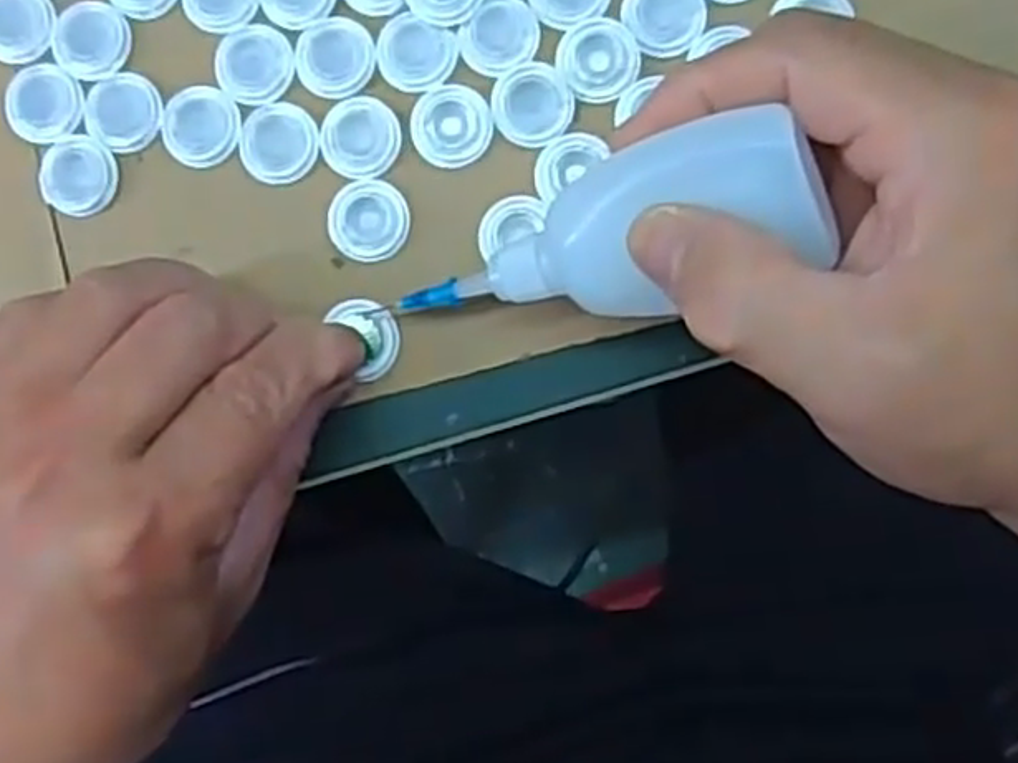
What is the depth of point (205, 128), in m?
0.316
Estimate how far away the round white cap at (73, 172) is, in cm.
32.1
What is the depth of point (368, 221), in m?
0.314
